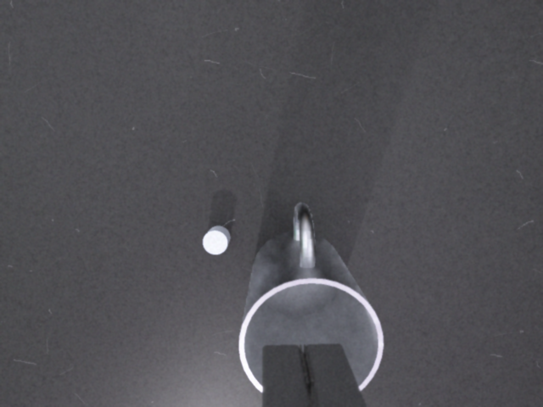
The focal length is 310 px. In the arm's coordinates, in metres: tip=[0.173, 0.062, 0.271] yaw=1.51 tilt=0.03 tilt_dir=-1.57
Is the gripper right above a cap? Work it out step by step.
Cap: at (216, 240)
Going straight down, the gripper lands at: (283, 223)
Offset right in the image ≈ -0.061 m
Offset up in the image ≈ -0.011 m
Image right, in the arm's axes = (cos(yaw), sin(yaw)) = (cos(1.51), sin(1.51)) = (0.061, 0.998)
Image up, in the arm's axes = (-sin(yaw), cos(yaw)) = (-0.998, 0.061)
Move = offset right × image right + offset up × image up = -0.061 × (0.061, 0.998) + (-0.011) × (-0.998, 0.061) = (0.007, -0.062) m
Goal = tip + move = (0.173, 0.062) + (0.007, -0.062) = (0.180, 0.000) m
Distance to move = √(0.007² + (-0.062)²) = 0.062 m
Lined up (within 0.02 m)? 0.062 ≥ 0.02, so no
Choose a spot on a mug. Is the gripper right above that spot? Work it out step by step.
Mug: at (307, 303)
Going straight down, the gripper lands at: (283, 223)
Offset right in the image ≈ 0.023 m
Offset up in the image ≈ -0.080 m
Image right, in the arm's axes = (cos(yaw), sin(yaw)) = (cos(1.51), sin(1.51)) = (0.061, 0.998)
Image up, in the arm's axes = (-sin(yaw), cos(yaw)) = (-0.998, 0.061)
Move = offset right × image right + offset up × image up = 0.023 × (0.061, 0.998) + (-0.080) × (-0.998, 0.061) = (0.081, 0.018) m
Goal = tip + move = (0.173, 0.062) + (0.081, 0.018) = (0.254, 0.080) m
Distance to move = √(0.081² + 0.018²) = 0.083 m
Lined up (within 0.02 m)? 0.083 ≥ 0.02, so no
